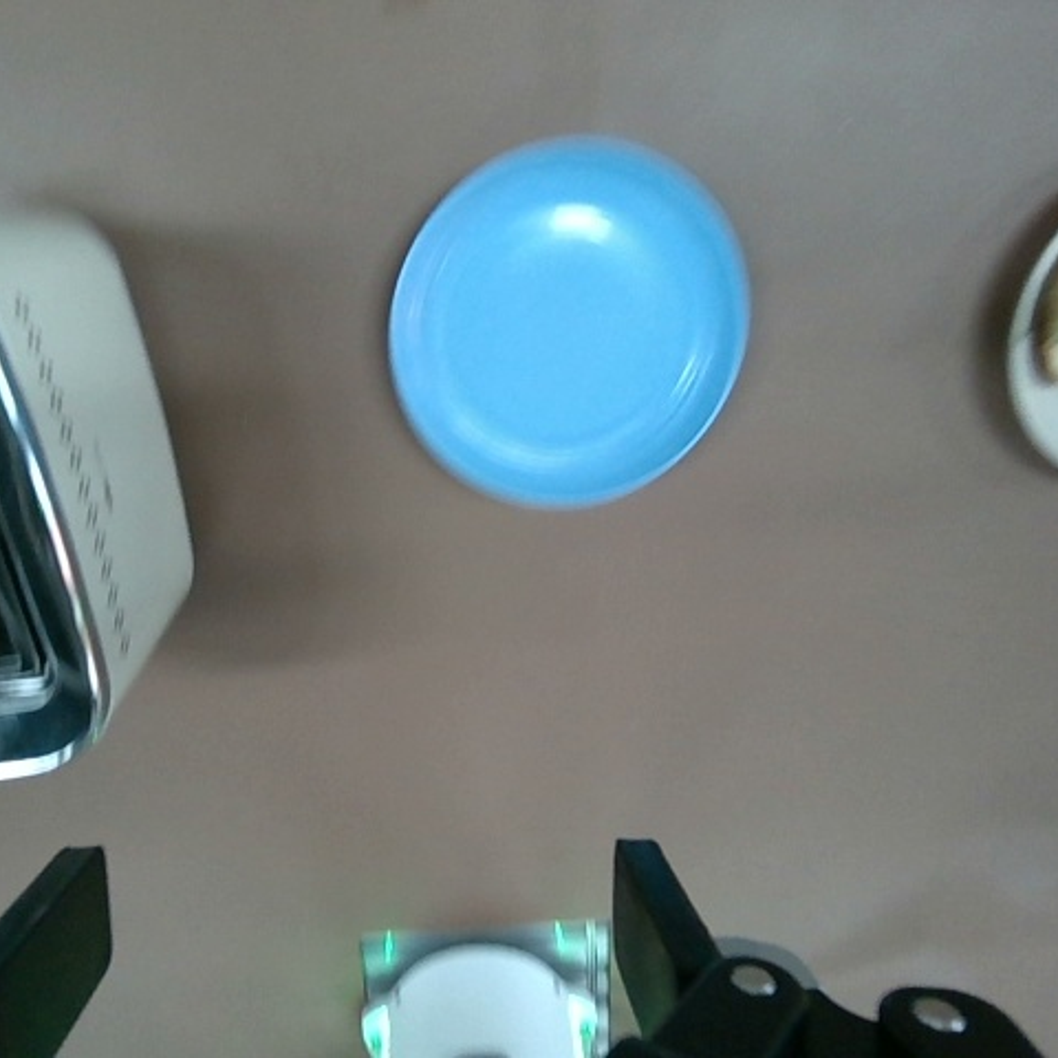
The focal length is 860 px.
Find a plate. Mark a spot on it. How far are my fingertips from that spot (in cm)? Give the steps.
Where the fingertips would meet: pixel (367, 861), depth ≈ 16.4 cm
Plate: pixel (569, 314), depth ≈ 48.8 cm
Forward = object depth - fingertip depth = 48.8 - 16.4 = 32.4 cm
Right of the fingertips ≈ 9.5 cm
Down from the fingertips ≈ -19.1 cm
Distance = √(forward² + right² + down²) = √(32.4² + 9.5² + (-19.1)²) = 38.8 cm
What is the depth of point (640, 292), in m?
0.483
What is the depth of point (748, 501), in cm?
53.9
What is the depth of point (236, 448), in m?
0.524
